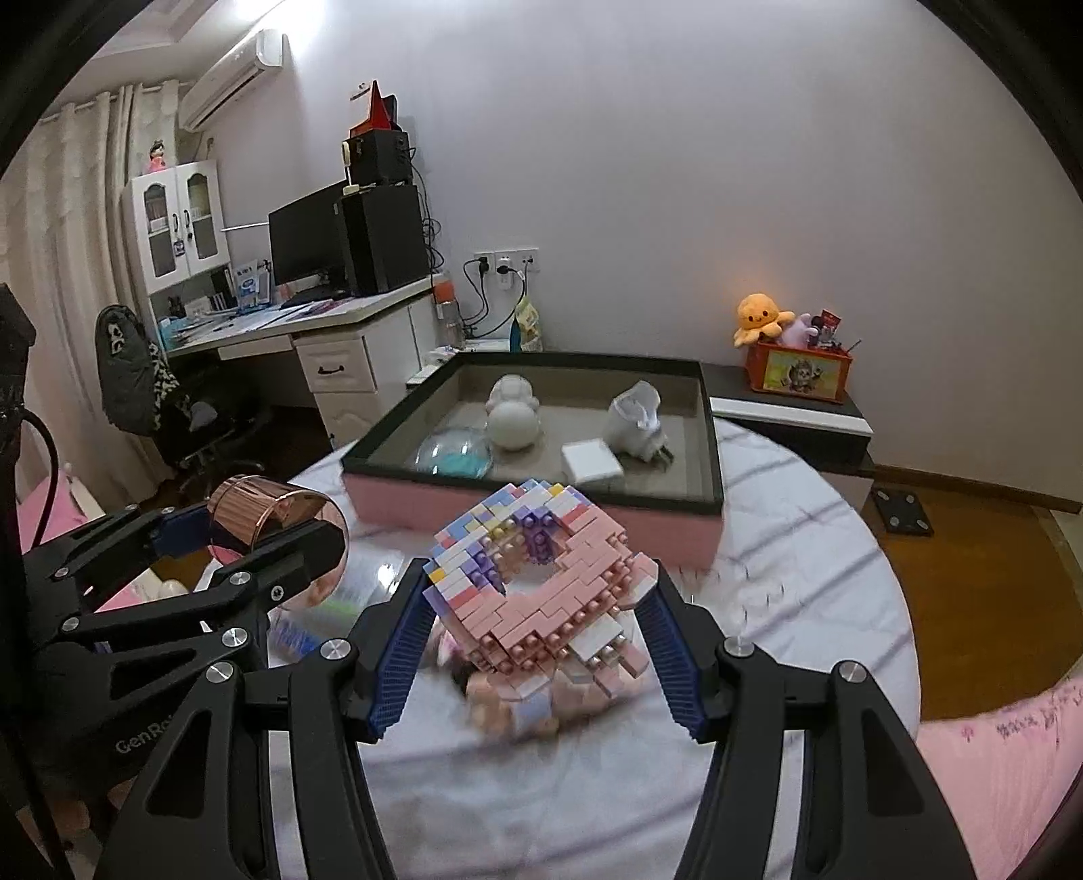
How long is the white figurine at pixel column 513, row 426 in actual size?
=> 2.8 in
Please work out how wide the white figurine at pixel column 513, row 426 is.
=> 1.7 in
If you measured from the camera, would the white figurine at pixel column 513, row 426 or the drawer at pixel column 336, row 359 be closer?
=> the white figurine
